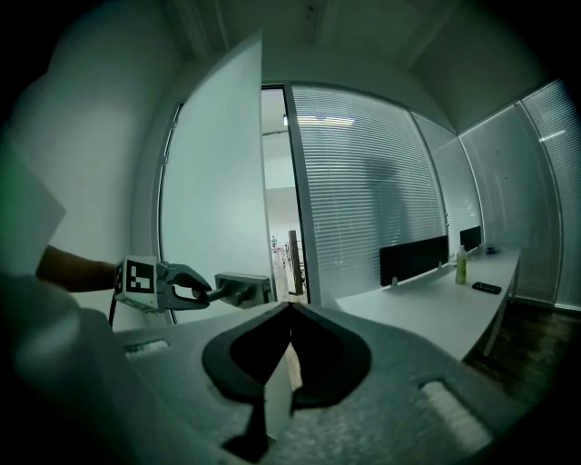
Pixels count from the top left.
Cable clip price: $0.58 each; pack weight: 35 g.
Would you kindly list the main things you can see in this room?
There is a door, a white desk, two dark monitors, a green bottle, a small dark object on the desk, window blinds, glass panels and a gripper with a black-and-white marker.

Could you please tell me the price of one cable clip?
$0.58 each

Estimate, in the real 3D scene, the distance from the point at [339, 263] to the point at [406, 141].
1129 millimeters

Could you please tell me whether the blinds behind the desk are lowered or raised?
The blinds are lowered over the glass.

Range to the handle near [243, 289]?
269 millimeters

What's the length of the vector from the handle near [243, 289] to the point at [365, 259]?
692 millimeters

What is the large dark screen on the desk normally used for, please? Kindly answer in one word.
Displaying

